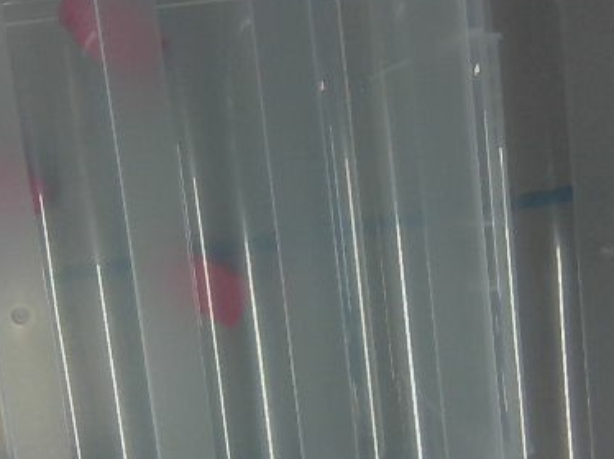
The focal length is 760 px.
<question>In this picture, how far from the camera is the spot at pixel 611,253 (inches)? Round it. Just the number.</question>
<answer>20</answer>
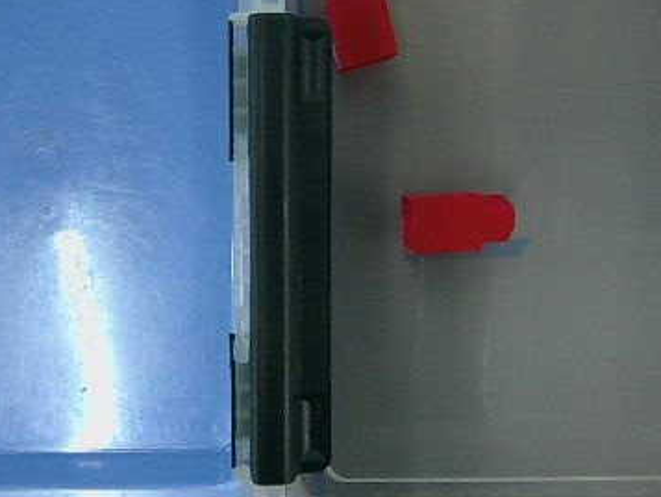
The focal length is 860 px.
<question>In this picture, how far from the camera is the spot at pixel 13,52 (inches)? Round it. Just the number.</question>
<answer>19</answer>
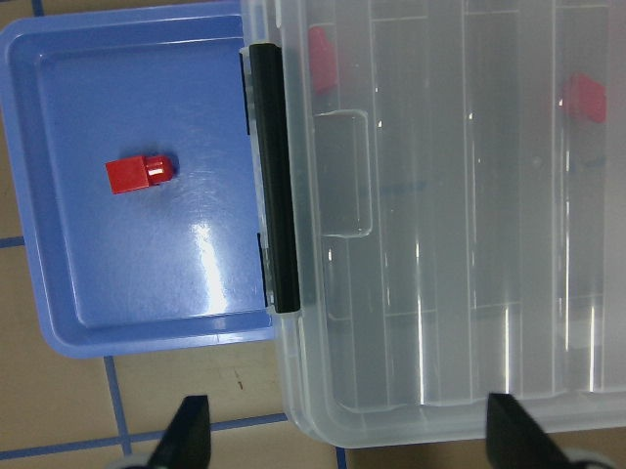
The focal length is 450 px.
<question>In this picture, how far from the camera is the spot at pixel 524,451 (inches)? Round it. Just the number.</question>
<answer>5</answer>
